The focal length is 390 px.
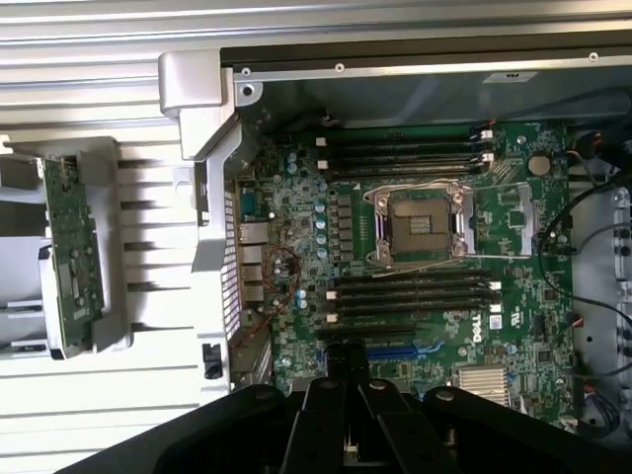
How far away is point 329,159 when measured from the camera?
0.35 m

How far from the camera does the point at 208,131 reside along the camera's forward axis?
0.21m

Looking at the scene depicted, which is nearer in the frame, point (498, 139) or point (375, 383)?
point (375, 383)

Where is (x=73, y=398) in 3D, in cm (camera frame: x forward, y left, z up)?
(38.2, 24.0, -15.6)

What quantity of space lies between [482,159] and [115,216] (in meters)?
0.35

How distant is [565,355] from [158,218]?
0.41 m

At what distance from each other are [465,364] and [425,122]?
22.7 centimetres

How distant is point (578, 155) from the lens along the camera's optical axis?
0.35m

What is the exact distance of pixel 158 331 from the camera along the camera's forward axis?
1.247ft

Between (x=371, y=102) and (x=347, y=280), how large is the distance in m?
0.16

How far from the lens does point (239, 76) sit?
208mm

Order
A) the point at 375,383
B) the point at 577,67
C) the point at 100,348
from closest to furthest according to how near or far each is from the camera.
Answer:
1. the point at 375,383
2. the point at 577,67
3. the point at 100,348

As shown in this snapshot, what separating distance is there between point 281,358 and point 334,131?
21.5 centimetres

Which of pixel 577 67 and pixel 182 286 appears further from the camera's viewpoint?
pixel 182 286

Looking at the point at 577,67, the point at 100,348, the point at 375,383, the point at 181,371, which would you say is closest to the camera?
the point at 375,383

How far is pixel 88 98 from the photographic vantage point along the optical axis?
37.5cm

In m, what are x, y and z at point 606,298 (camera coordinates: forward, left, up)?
(0.361, -0.274, -0.054)

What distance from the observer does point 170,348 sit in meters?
0.38

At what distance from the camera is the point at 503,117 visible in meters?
0.34

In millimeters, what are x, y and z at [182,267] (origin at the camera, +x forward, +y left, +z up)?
(378, 130, -25)

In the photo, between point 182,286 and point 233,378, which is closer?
point 233,378

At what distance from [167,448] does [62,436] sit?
0.41 m

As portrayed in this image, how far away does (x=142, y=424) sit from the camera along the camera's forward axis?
1.254 feet
